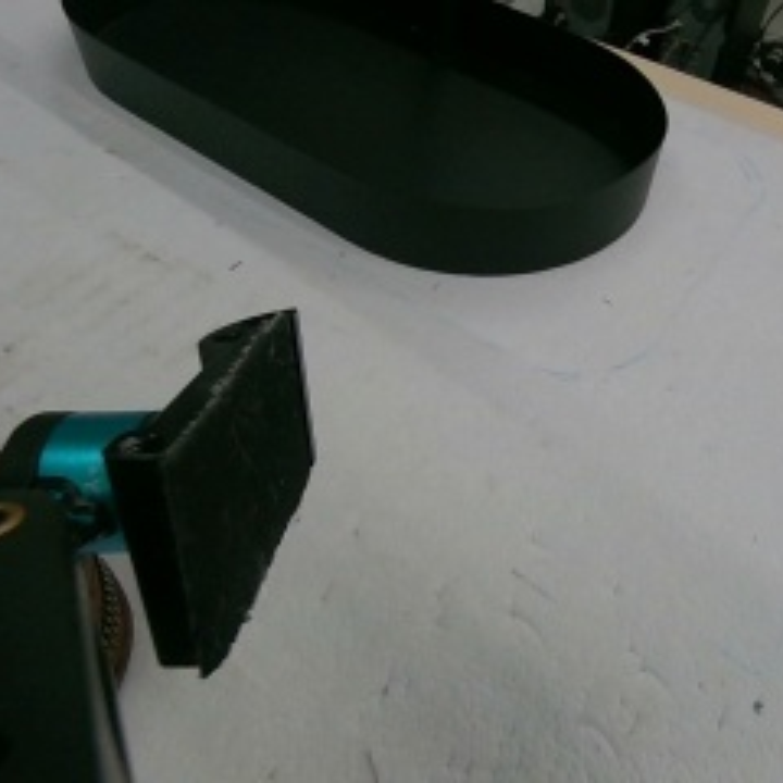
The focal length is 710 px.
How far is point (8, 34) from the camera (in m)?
0.349
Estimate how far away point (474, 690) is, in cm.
16.2
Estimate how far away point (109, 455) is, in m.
0.070
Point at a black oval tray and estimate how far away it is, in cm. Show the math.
Pixel: (432, 122)
Edges: (177, 137), (660, 137)
Size in pixels = 660 − 177 = 483 px
True size ≈ 20.0 cm
Depth = focal length × true size / size in pixels = 710 × 20.0 / 483 = 29.4 cm
